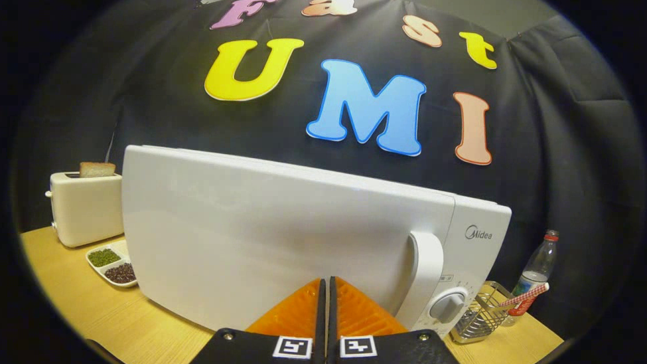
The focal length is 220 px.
depth of the closed white microwave at (273, 239):
15.0 cm.
the spot at pixel (352, 308) vs the spot at pixel (500, 106) nearer:
The spot at pixel (352, 308).
closest between the spot at pixel (283, 169) and the spot at pixel (336, 35):
The spot at pixel (283, 169).
the spot at pixel (381, 113) to the handle at (422, 275) dist:
56.4 cm.
